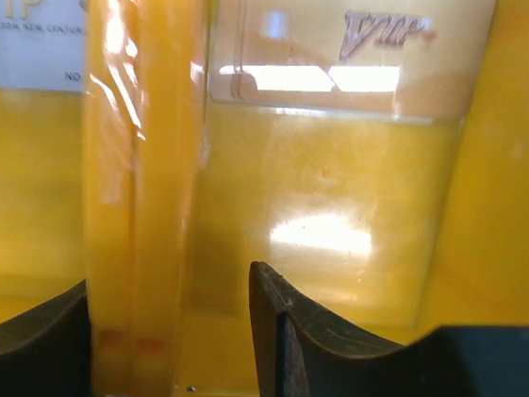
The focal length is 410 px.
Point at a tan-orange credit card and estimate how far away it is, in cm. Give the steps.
Position in the image: (376, 53)
Endpoints: (211, 56), (482, 56)
Span in the image = 482 - 211 = 271 px
Real span ≈ 9.7 cm
Depth = focal length · real span / span in the image = 410 · 9.7 / 271 = 14.7 cm
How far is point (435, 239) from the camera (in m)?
0.165
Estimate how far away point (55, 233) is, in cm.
17.0
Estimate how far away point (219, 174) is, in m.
0.160
